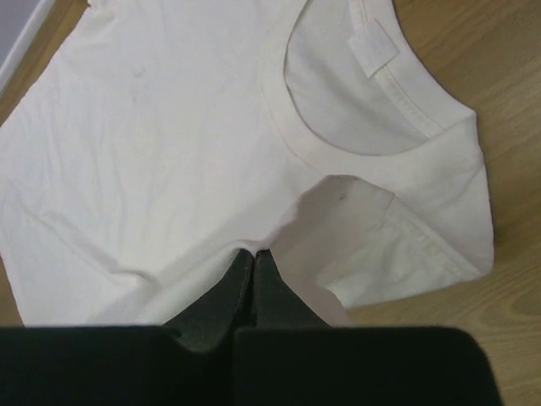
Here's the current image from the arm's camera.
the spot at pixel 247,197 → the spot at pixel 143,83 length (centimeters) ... 17.4
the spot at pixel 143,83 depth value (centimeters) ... 42.2
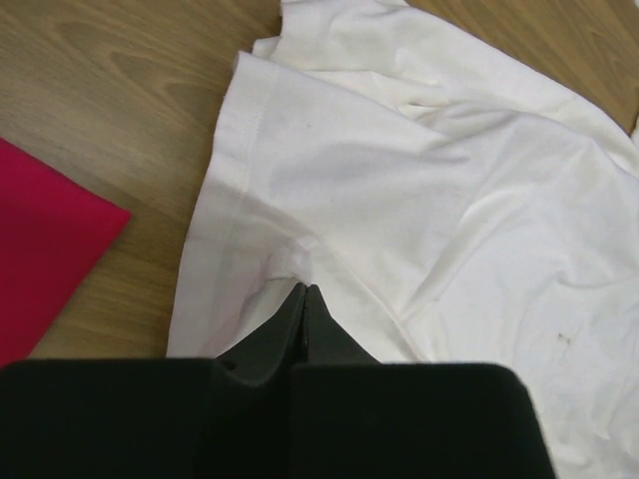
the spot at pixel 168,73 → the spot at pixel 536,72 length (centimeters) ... 27.9
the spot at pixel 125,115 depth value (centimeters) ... 19.5
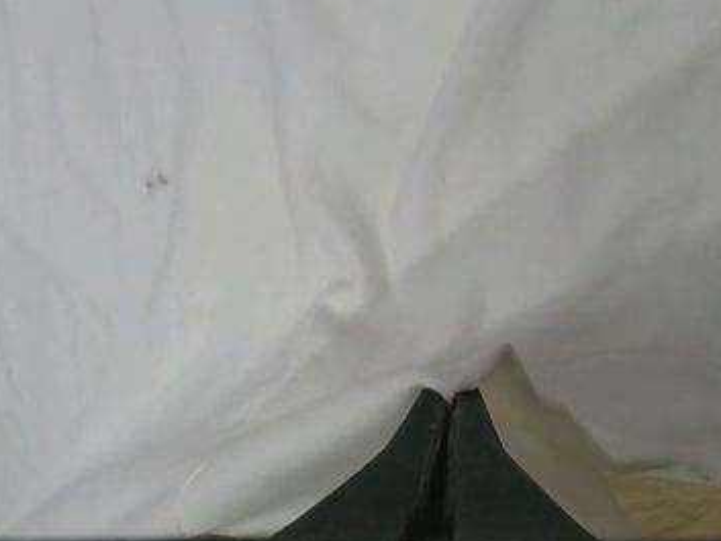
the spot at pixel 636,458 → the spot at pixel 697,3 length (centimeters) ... 11.7
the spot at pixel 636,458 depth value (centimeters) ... 20.9
